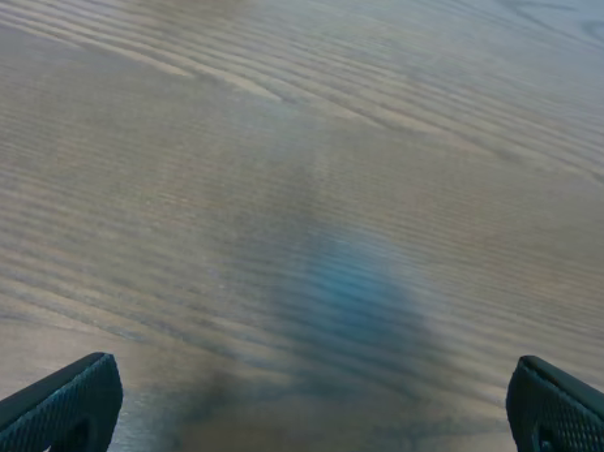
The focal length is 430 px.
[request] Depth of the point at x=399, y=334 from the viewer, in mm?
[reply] Somewhere near 214 mm.
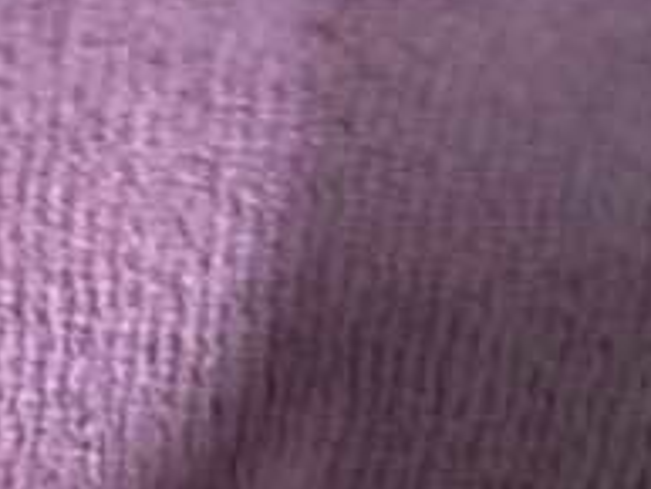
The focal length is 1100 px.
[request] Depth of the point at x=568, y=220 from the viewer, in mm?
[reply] Somewhere near 103 mm.
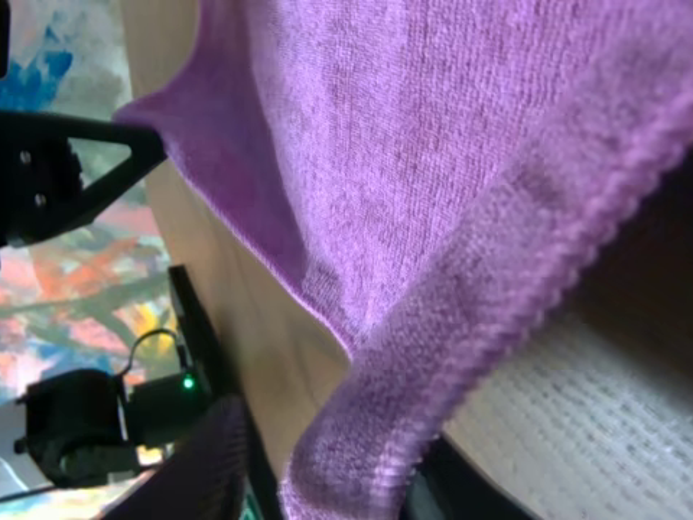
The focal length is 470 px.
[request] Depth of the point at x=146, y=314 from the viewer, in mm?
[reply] Somewhere near 1382 mm.
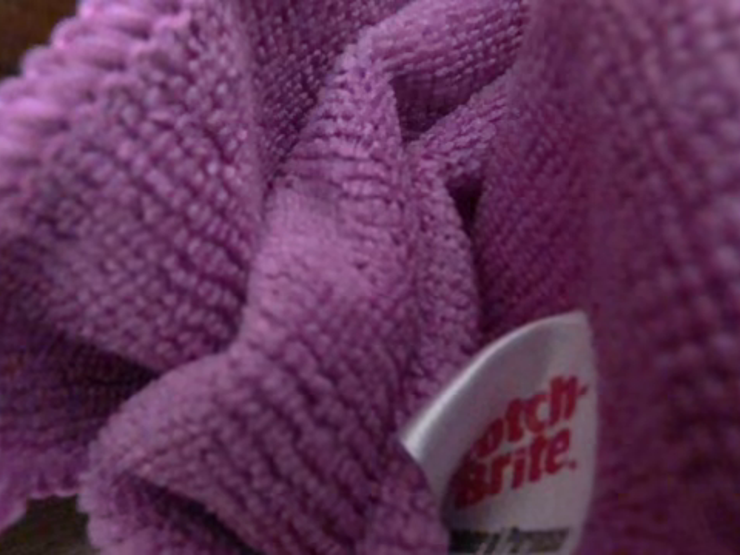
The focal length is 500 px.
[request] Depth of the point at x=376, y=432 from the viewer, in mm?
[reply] Somewhere near 73 mm.
